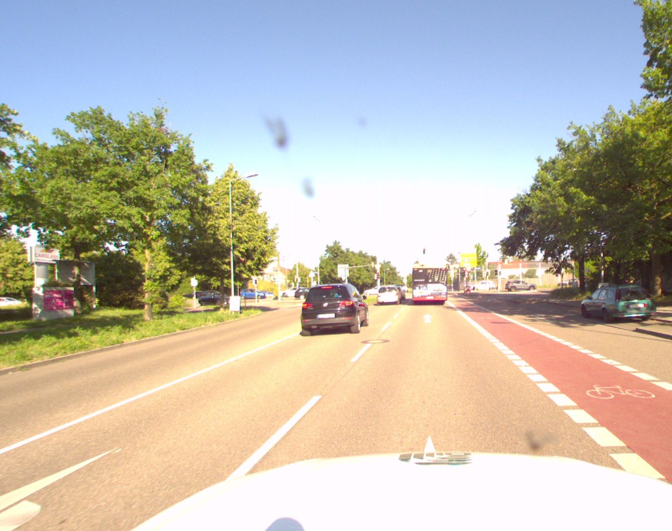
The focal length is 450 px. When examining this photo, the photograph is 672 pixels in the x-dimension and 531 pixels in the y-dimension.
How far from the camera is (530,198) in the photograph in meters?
32.1

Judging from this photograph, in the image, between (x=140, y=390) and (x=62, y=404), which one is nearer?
(x=62, y=404)

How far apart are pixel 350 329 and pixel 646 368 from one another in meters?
8.88

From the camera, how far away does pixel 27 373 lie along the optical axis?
1152 cm

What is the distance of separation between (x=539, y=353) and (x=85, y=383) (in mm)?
8928

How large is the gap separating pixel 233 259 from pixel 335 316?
17483 millimetres

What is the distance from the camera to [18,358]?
12605 mm

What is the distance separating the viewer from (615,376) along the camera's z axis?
20.9 feet

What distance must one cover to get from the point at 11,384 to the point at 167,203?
1199cm

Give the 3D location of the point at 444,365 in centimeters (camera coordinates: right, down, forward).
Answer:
(209, 187, 813)

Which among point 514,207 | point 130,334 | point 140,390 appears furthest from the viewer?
point 514,207

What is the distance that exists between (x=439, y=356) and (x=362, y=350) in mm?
2095

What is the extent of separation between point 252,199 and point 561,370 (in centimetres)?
2663

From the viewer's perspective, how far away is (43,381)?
1013 centimetres

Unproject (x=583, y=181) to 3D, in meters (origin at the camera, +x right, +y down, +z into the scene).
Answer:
(12.31, -4.14, 20.26)

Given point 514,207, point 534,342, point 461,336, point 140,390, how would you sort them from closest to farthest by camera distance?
1. point 140,390
2. point 534,342
3. point 461,336
4. point 514,207

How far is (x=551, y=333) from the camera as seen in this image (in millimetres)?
12756

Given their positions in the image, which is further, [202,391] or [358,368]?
[358,368]

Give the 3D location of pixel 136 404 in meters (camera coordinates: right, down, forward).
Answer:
(-2.75, 1.99, 7.09)

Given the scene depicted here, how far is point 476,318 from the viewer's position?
1918 centimetres

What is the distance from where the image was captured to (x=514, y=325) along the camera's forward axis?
15509 millimetres

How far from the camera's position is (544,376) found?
22.3 feet

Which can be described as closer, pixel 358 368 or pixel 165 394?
pixel 165 394
